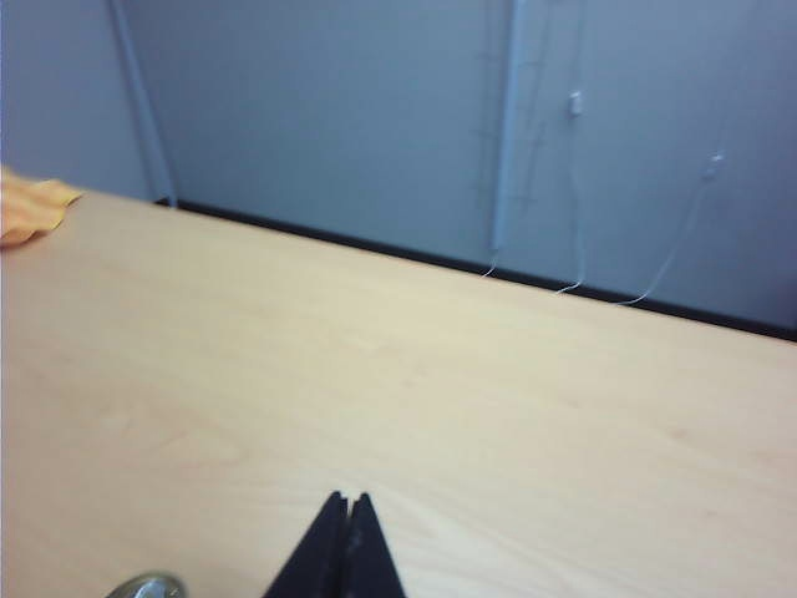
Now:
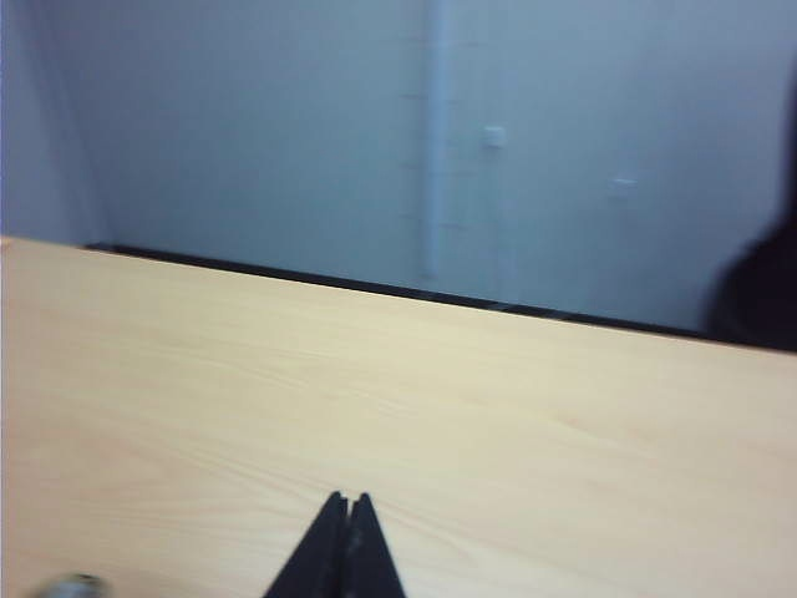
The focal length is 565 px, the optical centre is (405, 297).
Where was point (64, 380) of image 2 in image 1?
[135, 343]
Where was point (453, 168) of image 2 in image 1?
[527, 137]
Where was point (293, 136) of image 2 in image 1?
[361, 97]
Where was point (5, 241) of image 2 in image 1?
[77, 193]
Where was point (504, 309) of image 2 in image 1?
[570, 288]
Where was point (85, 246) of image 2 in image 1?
[156, 202]
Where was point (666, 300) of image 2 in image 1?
[750, 289]
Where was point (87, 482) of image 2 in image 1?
[157, 454]
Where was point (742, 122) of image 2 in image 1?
out of view
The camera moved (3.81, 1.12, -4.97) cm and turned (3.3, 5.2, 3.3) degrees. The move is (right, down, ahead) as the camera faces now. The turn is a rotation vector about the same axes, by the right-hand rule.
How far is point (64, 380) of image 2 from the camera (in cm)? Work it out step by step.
Same point in image 1: (135, 343)
Lens distortion: small
With the camera's turn undone = (135, 343) rotated by (-3.3, -5.2, -3.3) degrees = (71, 397)
Shift in y = 397 - 380 = 17 px
Pixels from centre = 397 - 297 = 100 px
Depth = (focal length * move down - pixels from centre * move ahead) / shift = (565 * 1.12 - 100 * (-4.97)) / 17 = (632.8 - (-497)) / 17 = 1129.8 / 17 = 66.5 cm
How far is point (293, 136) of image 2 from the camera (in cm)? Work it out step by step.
Same point in image 1: (361, 97)
Lens distortion: small
With the camera's turn undone = (361, 97) rotated by (-3.3, -5.2, -3.3) degrees = (300, 135)
Shift in x = 300 - 293 = 7 px, too small to triangulate
Depth by eye ~ 228.7 cm
